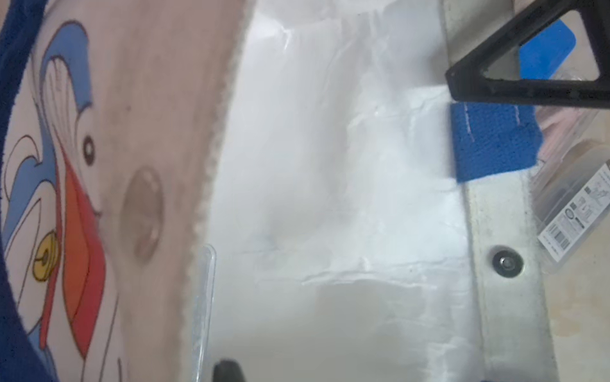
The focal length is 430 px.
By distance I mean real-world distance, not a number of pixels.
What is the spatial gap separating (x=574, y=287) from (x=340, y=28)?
0.345 metres

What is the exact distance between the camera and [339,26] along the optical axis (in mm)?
222

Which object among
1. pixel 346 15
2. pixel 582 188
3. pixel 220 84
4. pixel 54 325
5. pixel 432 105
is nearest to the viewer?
pixel 220 84

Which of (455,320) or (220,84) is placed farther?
(455,320)

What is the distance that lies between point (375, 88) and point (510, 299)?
0.124 metres

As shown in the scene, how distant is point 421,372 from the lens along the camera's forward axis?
0.257 m

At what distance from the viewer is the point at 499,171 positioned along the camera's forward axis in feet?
0.830

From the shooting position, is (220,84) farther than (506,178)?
No

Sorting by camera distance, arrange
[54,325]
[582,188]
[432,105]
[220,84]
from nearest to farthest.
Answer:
[220,84]
[54,325]
[432,105]
[582,188]

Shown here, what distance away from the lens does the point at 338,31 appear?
0.223 meters

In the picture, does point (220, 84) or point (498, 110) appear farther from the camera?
point (498, 110)

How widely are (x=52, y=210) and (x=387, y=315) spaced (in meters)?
0.185

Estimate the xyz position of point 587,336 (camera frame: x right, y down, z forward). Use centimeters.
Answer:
(22.7, 11.1, 45.0)

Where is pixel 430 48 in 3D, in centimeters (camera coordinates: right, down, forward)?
(6.0, -6.9, 23.6)

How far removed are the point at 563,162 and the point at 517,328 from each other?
0.256m

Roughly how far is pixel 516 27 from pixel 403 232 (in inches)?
4.23

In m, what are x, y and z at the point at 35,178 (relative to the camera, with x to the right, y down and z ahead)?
(-0.100, -0.004, 0.143)

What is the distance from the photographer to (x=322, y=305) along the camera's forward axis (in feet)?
0.827

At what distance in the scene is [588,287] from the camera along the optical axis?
0.460 metres

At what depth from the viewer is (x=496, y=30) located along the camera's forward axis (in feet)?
0.733

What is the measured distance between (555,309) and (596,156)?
5.40 inches

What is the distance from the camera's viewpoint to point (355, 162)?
24.6 centimetres

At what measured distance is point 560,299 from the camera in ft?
1.466
